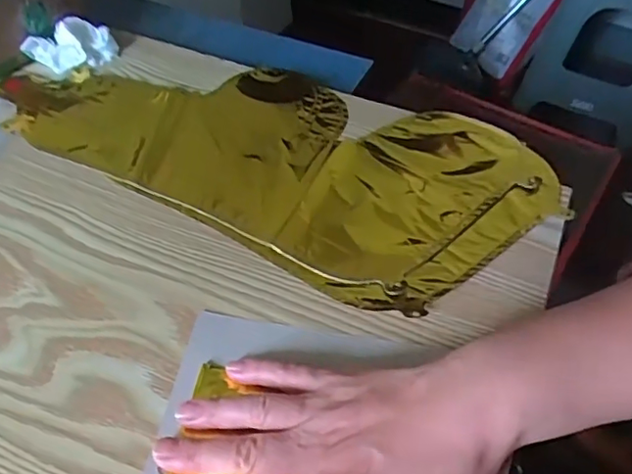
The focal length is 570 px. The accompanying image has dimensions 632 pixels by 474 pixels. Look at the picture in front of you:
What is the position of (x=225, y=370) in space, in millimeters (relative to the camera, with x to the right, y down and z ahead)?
(-52, 77, 327)

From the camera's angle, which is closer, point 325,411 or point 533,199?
point 325,411

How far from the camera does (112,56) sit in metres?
0.556

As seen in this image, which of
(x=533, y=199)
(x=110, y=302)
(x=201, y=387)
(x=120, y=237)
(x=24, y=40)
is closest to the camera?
(x=201, y=387)

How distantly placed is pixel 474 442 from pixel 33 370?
0.245 meters

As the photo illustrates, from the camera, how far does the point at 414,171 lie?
1.481 feet

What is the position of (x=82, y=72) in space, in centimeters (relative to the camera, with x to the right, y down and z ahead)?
(-22.0, -15.5, 53.7)

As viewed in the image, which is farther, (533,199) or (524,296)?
(533,199)

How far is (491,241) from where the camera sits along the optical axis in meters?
0.409

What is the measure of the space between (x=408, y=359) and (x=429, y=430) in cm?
8.0

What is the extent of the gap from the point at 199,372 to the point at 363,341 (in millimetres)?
99

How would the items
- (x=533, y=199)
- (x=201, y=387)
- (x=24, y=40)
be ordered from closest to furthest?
(x=201, y=387), (x=533, y=199), (x=24, y=40)

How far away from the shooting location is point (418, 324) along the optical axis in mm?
357

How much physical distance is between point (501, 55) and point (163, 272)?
1.911 m

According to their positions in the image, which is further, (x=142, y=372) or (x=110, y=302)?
(x=110, y=302)

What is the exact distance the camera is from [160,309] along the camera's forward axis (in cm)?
36.0

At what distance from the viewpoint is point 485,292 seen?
378 millimetres

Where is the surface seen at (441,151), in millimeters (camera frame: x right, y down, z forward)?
(103, -71, 477)

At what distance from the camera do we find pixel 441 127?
49.0 centimetres

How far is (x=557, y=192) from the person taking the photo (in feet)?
1.465

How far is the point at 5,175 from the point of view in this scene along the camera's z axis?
0.441 meters

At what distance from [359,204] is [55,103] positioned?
28.7 cm

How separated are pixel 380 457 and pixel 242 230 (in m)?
0.194
